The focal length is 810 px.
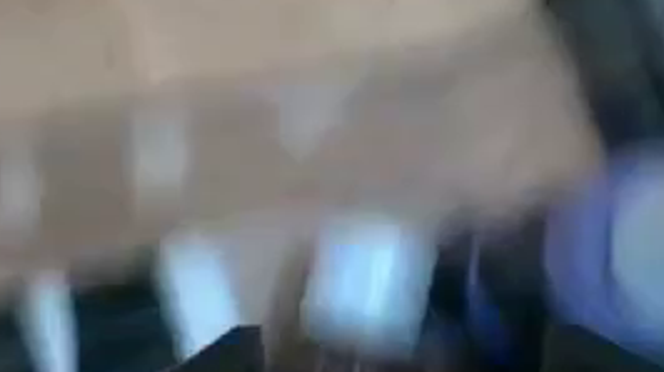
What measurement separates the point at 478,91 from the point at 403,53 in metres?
0.02

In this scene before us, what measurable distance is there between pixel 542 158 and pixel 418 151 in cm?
3.8

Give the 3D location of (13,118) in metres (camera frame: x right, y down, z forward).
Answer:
(-0.074, -0.016, 0.190)

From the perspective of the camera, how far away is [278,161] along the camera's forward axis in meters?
0.21

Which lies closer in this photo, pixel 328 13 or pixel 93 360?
pixel 93 360

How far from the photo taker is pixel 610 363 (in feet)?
0.30

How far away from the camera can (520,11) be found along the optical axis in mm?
235

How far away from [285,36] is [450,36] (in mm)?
47

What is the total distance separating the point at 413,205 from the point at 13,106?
0.10m

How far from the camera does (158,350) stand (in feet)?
0.52

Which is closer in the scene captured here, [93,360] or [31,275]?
[93,360]

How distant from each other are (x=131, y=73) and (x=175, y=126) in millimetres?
17

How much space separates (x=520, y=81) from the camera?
231mm

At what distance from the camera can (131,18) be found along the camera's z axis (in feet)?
0.66

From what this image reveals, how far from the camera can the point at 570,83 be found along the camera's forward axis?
0.24 metres

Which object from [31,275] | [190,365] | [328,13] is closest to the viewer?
[190,365]

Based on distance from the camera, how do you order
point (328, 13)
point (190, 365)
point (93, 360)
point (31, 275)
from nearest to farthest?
1. point (190, 365)
2. point (93, 360)
3. point (31, 275)
4. point (328, 13)

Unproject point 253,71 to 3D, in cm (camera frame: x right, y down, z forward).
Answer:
(-2.0, -2.9, 20.9)

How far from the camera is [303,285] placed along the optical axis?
0.660ft

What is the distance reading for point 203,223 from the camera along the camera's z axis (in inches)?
7.78

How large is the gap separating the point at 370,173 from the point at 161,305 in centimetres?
7.3

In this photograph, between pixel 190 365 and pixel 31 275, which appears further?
pixel 31 275

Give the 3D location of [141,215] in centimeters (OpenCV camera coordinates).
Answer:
(-4.6, 0.7, 19.4)
